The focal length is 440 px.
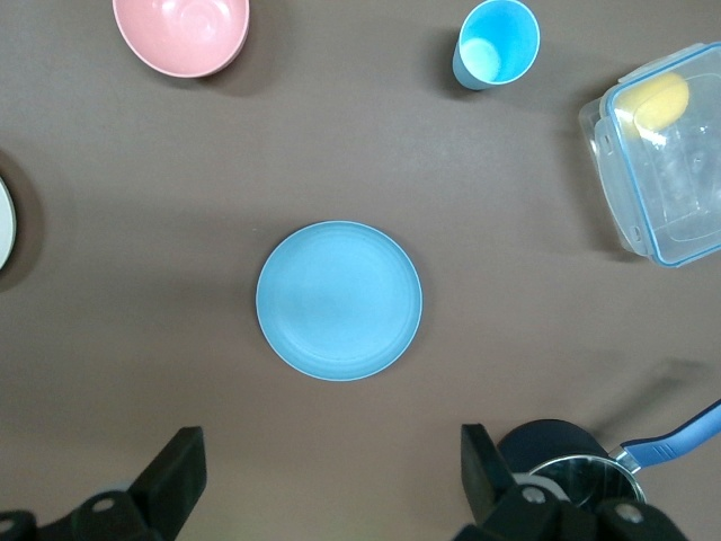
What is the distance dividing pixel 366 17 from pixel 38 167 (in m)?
0.423

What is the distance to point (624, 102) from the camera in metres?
0.440

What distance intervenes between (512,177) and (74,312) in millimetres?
569

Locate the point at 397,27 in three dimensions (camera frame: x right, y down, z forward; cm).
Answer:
(3.8, -27.5, 48.7)

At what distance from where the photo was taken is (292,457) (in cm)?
58.9

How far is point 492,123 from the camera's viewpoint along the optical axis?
507mm

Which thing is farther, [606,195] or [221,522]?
[221,522]

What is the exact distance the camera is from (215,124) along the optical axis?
0.506 m

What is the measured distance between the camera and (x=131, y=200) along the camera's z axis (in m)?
0.523

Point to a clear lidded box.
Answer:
(665, 169)

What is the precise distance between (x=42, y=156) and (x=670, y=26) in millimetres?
741

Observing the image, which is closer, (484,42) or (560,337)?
(484,42)

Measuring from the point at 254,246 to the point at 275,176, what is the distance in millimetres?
89

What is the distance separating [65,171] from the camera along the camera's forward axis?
20.30 inches

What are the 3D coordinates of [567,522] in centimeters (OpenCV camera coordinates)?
(4.6, 5.7, 9.8)

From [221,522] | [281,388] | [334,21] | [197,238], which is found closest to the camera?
[334,21]

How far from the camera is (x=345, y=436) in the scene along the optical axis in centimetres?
58.3

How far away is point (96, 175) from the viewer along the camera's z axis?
1.696ft
